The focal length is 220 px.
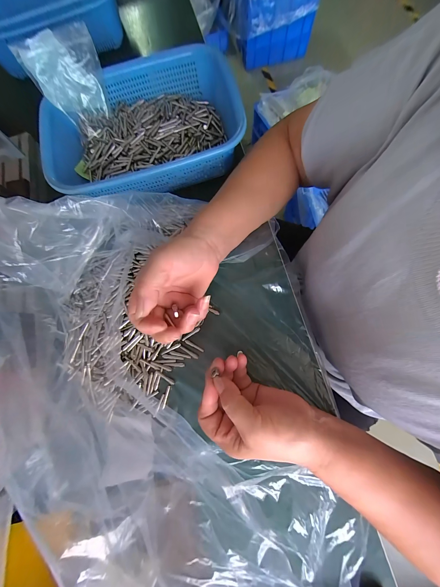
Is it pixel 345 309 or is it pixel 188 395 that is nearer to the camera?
pixel 345 309

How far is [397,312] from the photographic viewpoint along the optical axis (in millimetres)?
183

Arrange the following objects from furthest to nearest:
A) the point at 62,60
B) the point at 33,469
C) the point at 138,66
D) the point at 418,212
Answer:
the point at 138,66
the point at 62,60
the point at 33,469
the point at 418,212

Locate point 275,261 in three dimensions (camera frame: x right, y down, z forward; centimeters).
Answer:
(8.0, -4.6, 32.4)

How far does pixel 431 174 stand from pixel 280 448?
24.3 centimetres

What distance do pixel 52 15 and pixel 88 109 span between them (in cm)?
22.9

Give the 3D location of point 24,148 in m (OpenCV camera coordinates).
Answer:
(-0.339, -0.251, 0.388)

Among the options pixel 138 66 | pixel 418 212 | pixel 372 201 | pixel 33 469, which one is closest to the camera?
pixel 418 212

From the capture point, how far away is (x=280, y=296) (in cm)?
30.2

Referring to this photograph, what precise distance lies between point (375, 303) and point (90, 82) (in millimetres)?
489

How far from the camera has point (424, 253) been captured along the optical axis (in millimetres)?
161

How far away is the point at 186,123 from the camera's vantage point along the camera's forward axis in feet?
1.21

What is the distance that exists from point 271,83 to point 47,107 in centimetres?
177.2

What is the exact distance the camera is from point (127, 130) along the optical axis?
1.214 ft

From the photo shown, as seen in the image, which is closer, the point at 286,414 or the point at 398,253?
the point at 398,253

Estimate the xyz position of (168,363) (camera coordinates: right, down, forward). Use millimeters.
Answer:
(-69, 95, 303)

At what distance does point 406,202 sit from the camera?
167 millimetres

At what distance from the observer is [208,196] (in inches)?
15.38

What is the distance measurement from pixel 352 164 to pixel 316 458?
29.5 cm

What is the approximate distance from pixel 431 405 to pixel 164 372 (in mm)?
271

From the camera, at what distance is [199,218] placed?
258mm

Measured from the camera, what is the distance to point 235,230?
27.3 cm
